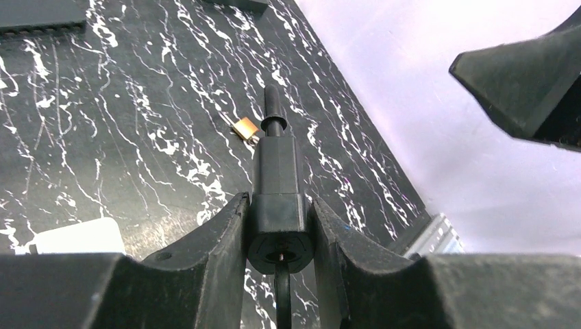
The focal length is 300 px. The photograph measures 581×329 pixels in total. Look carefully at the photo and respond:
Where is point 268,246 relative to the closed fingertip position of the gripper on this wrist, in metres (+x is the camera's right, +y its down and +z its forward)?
(-0.004, 0.013, -0.035)

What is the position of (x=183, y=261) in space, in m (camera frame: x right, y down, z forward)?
(-0.024, 0.022, 0.069)

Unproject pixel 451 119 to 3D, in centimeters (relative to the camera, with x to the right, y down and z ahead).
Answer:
(37.5, -10.8, 66.5)

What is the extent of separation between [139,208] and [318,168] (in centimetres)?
33.0

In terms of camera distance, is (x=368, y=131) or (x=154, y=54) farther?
(x=368, y=131)

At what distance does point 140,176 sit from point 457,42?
0.66 m

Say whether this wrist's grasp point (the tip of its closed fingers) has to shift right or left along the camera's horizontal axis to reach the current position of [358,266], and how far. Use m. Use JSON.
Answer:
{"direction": "right", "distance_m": 0.018}

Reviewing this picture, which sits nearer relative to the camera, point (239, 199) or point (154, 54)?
point (239, 199)

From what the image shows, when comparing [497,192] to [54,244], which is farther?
[497,192]

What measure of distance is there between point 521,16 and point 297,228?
0.68 metres

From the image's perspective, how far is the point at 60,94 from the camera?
0.37 metres

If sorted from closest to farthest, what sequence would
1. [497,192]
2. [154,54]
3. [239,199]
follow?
[239,199] → [154,54] → [497,192]

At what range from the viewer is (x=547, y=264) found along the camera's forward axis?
0.03 metres

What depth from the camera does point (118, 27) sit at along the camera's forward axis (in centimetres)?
46.0

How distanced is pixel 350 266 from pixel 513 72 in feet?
0.58

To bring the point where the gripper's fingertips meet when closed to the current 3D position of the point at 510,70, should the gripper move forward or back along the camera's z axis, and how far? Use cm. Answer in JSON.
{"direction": "forward", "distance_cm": 2.1}

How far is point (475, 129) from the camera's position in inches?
25.12

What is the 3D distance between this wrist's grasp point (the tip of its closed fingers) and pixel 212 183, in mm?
303

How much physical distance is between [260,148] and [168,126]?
34.3 cm

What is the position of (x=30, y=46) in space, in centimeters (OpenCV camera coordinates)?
(-32.4, -15.3, 37.3)

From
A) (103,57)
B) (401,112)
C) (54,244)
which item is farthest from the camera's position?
(401,112)

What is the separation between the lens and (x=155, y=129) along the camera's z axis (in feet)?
1.38

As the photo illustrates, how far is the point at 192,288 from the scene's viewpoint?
0.06 metres

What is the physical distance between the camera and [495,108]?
0.580ft

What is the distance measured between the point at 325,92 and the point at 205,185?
1.337 feet

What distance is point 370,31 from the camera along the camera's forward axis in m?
0.74

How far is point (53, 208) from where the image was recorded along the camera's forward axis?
0.31 metres
